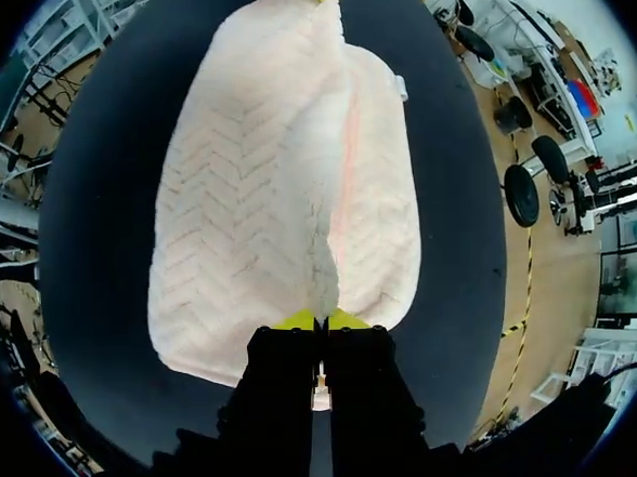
- i need the depth for the spot at 471,286
(Unit: centimeters) Leave out the unit.
= 21.0
- i need the depth for the spot at 232,322
(Unit: centimeters) Leave out the unit.
= 15.0
- i need the depth for the spot at 381,129
(Unit: centimeters) Leave out the unit.
= 20.6
- i need the depth for the spot at 483,236
(Unit: centimeters) Leave out the unit.
= 21.8
